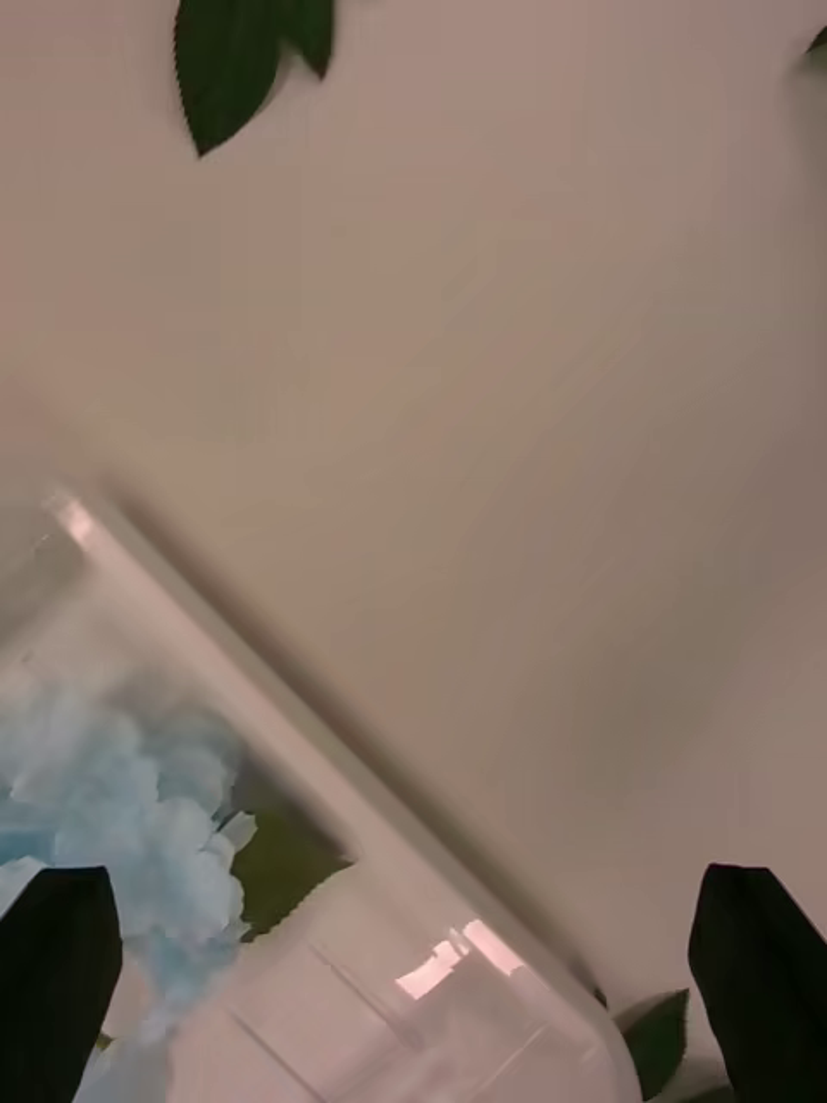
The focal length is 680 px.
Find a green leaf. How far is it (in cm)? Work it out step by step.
Pixel: (223, 62)
Opposite edges: (178, 77), (274, 77)
Size in the image = 274 - 178 = 96 px
True size ≈ 4.2 cm
Depth = focal length · true size / size in the image = 680 · 4.2 / 96 = 29.8 cm
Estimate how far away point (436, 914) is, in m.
0.31
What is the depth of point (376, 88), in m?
0.30
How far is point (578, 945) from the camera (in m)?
0.32
